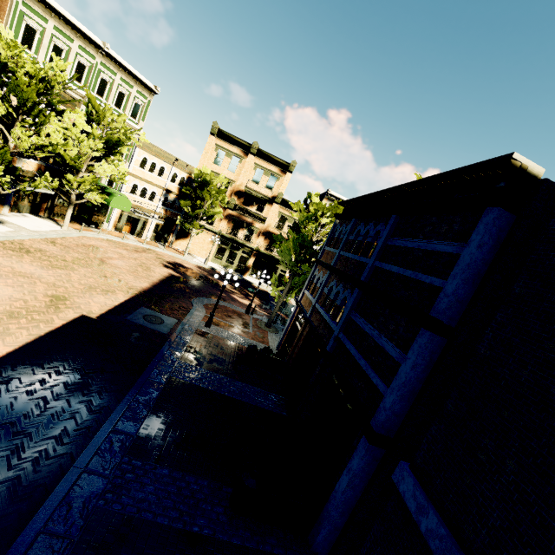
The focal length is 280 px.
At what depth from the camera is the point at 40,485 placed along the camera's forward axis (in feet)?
18.6

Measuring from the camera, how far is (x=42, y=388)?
25.6 feet

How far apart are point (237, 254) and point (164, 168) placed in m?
12.6

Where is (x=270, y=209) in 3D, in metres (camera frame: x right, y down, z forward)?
(-0.81, -8.50, 34.66)

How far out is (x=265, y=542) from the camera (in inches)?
249

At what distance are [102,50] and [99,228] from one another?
1461cm

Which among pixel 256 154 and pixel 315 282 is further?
pixel 256 154

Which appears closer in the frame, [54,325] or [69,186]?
[54,325]

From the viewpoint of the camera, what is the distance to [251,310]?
2366 centimetres

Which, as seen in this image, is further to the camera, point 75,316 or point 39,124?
point 39,124

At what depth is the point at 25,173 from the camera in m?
20.0

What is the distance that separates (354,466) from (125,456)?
18.1 ft

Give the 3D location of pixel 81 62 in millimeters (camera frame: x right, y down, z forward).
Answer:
(-14876, -16327, 21109)

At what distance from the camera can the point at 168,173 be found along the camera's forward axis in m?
30.4

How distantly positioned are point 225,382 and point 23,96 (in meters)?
16.7

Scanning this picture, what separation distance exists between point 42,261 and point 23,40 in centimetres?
1532

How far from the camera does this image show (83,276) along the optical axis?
625 inches

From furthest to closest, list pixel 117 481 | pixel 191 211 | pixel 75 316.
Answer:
1. pixel 191 211
2. pixel 75 316
3. pixel 117 481

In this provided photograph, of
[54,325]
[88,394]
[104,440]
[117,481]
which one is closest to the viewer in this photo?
[117,481]

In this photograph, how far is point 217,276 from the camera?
15.7 metres

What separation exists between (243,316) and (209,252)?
552 inches

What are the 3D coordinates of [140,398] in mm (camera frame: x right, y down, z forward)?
(-4341, 3845, 8820)

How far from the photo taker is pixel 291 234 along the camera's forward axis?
19.0 meters
